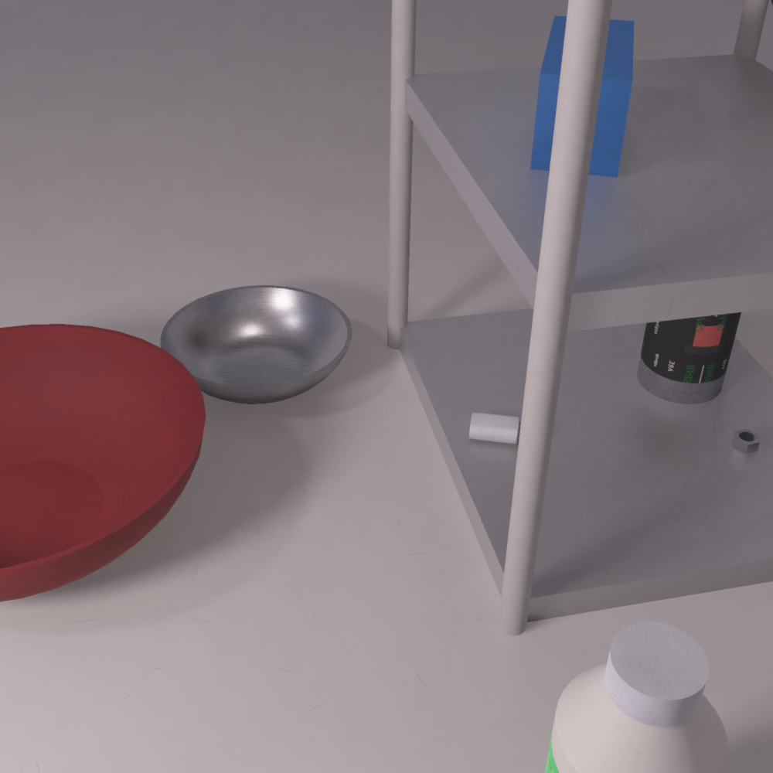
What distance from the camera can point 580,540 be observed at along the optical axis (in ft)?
1.626

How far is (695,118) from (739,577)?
0.754ft

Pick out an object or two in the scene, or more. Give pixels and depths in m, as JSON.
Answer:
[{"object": "bowl", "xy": [258, 342], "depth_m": 0.657}]

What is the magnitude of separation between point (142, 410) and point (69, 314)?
16.3cm

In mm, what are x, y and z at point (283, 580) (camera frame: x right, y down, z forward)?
(-51, 95, 495)

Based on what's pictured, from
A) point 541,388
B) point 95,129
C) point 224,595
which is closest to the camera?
point 541,388

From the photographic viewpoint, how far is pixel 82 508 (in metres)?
0.529

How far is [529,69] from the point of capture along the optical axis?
0.570 meters

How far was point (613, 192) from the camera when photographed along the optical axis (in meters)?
0.441

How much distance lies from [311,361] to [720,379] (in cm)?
24.7

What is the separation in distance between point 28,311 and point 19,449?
160mm

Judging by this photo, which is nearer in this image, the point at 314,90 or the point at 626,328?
the point at 626,328

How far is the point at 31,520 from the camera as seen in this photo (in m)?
0.521

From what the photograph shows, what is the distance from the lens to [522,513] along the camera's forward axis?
1.390 feet

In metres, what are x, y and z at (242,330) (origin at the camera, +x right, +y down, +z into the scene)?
(-0.094, -0.037, 0.659)

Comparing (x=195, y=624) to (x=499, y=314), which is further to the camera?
(x=499, y=314)

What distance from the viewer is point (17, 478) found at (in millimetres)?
547

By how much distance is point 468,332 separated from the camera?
25.50 inches
